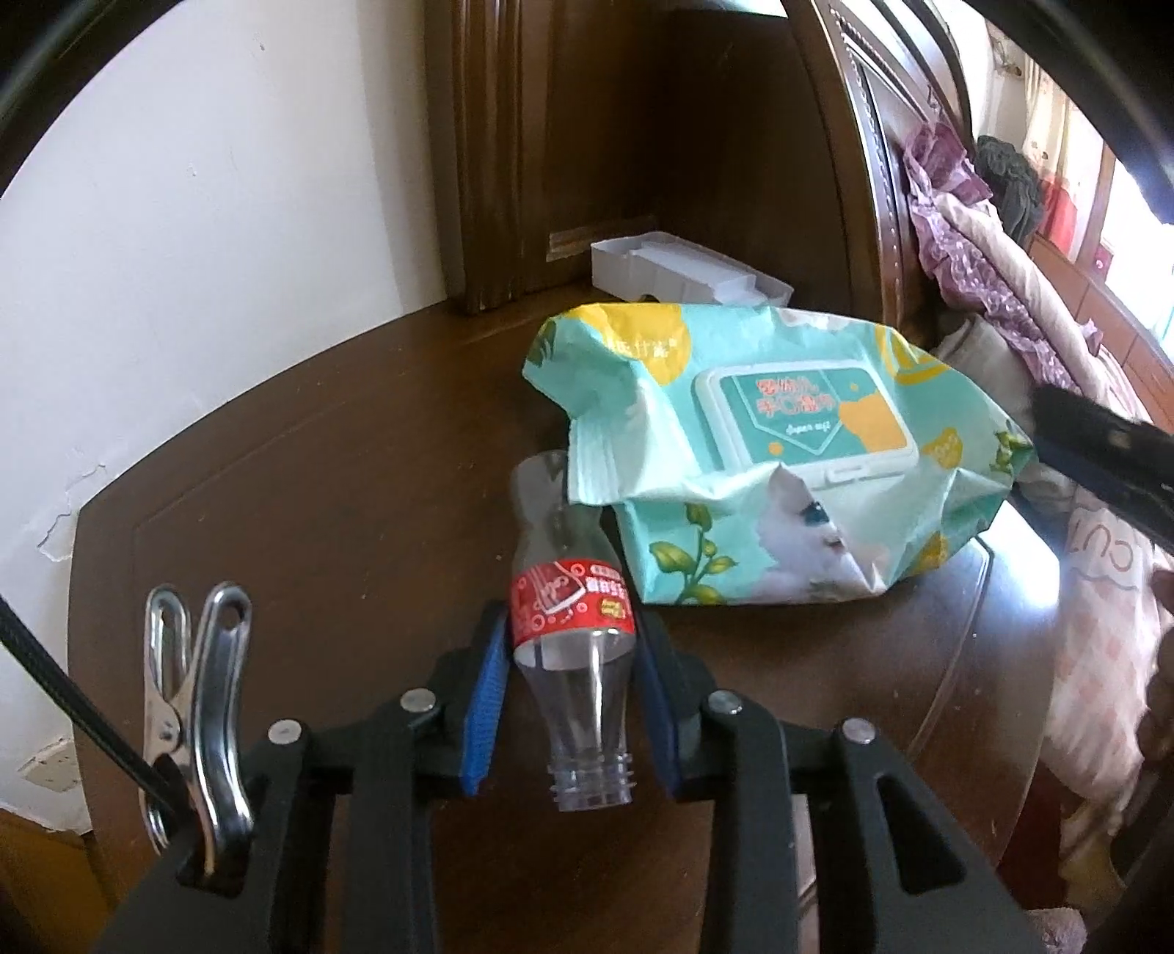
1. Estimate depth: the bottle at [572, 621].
9.8 cm
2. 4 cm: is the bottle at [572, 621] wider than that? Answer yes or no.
No
